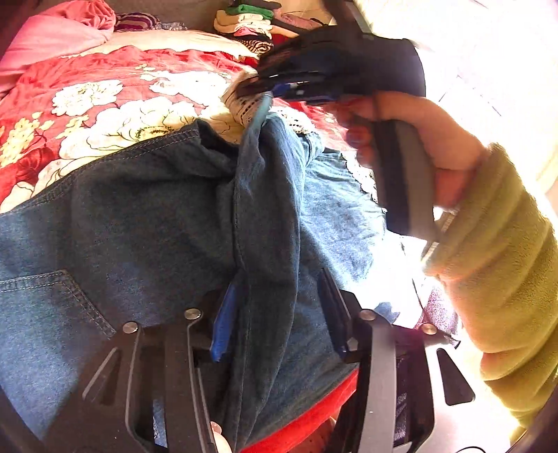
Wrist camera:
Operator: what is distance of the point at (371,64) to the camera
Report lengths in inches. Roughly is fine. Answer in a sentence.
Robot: The point at (371,64) has a depth from the camera of 4 in.
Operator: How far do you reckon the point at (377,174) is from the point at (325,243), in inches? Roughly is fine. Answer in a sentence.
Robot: The point at (377,174) and the point at (325,243) are 3 in apart.
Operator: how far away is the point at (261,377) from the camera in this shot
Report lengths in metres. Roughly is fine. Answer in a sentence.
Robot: The point at (261,377) appears at a camera distance of 0.09 m.
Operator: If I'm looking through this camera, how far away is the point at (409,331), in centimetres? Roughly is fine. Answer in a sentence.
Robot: The camera sees the point at (409,331) at a depth of 7 cm.
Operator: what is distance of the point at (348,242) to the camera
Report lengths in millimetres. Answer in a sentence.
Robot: In this image, the depth of the point at (348,242) is roughly 184 mm.
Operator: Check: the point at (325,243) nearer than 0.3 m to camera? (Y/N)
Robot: Y.
